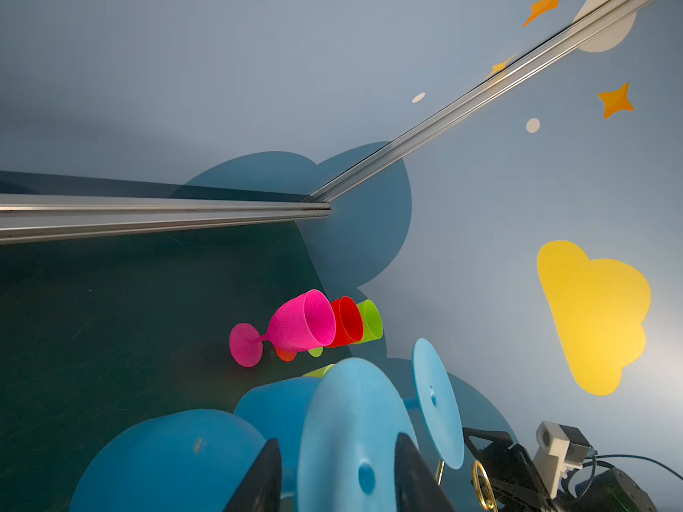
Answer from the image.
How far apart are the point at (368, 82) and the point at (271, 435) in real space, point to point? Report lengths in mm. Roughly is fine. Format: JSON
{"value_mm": 404}
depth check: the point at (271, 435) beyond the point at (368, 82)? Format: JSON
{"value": false}
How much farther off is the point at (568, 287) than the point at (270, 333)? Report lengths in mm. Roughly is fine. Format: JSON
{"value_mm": 198}
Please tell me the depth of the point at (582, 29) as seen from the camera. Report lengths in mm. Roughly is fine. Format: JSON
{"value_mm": 565}
